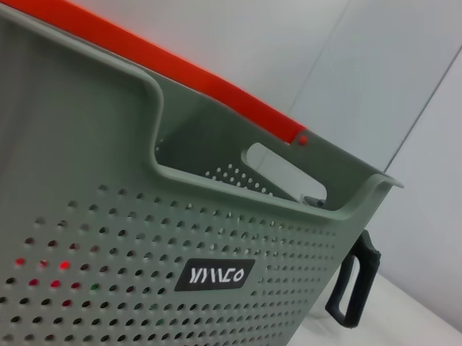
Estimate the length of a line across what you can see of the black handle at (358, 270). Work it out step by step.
Physical span ≈ 9.8 cm
Opposite edges: (339, 322), (370, 240)
Span in pixels = √((370 - 339)² + (322 - 240)²) = 88 px
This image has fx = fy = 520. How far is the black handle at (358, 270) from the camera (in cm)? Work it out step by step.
Depth = focal length × physical span / span in pixels = 520 × 9.8 / 88 = 57.9 cm
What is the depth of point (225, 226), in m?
0.291
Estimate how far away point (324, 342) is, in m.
0.566
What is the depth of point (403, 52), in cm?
81.1
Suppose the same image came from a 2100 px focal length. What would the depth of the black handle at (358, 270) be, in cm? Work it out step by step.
Depth = focal length × physical span / span in pixels = 2100 × 9.8 / 88 = 233.9 cm
